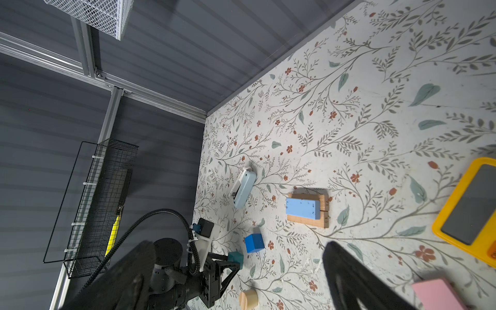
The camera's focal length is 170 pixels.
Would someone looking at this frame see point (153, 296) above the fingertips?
no
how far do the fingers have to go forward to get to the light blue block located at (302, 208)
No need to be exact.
approx. 17 centimeters
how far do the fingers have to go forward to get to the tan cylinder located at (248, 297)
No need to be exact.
approx. 14 centimeters
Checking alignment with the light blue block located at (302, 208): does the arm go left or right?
right
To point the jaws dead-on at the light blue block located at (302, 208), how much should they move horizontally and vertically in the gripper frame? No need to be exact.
11 centimeters right, then 13 centimeters down
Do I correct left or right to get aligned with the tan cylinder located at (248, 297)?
right
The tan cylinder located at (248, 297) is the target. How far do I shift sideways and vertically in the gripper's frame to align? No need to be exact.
2 centimeters right, then 34 centimeters down
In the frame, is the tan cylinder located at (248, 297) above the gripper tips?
no
